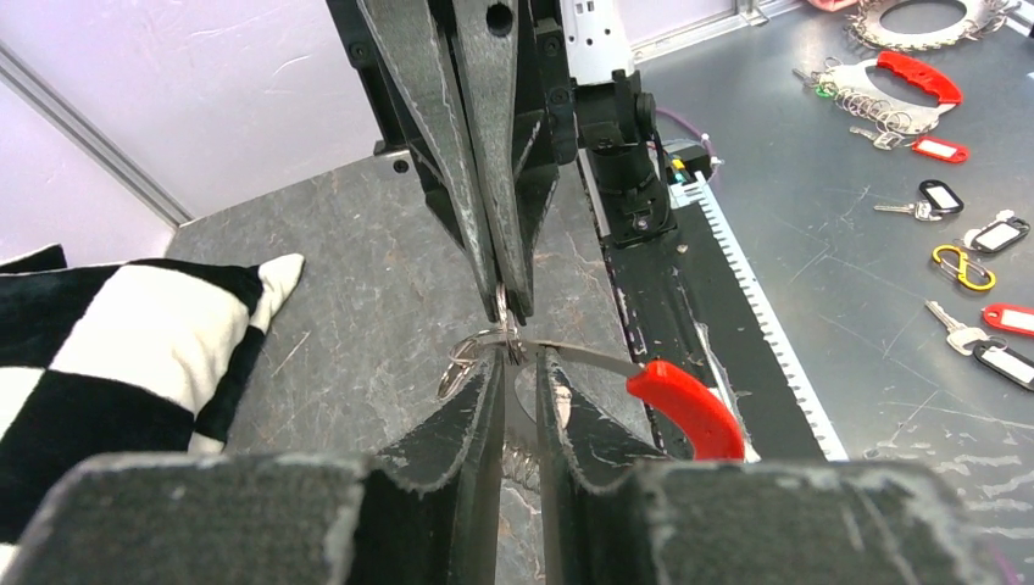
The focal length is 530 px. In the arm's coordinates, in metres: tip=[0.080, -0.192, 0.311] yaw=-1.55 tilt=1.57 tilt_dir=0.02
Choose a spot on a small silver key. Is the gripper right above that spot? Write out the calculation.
Small silver key: at (963, 335)
Where the gripper would land: (662, 576)
Offset right in the image: about 0.256 m
Offset up in the image: about 0.147 m
Image right, in the arm's axes = (cos(yaw), sin(yaw)) = (cos(-1.55), sin(-1.55)) = (0.021, -1.000)
Image up, in the arm's axes = (-sin(yaw), cos(yaw)) = (1.000, 0.021)
Move = offset right * image right + offset up * image up = 0.256 * (0.021, -1.000) + 0.147 * (1.000, 0.021) = (0.152, -0.253) m
Goal = tip + move = (0.080, -0.192) + (0.152, -0.253) = (0.232, -0.445) m
Distance to move = sqrt(0.152^2 + (-0.253)^2) = 0.295 m
Lined up (within 0.02 m)? 0.295 >= 0.02, so no
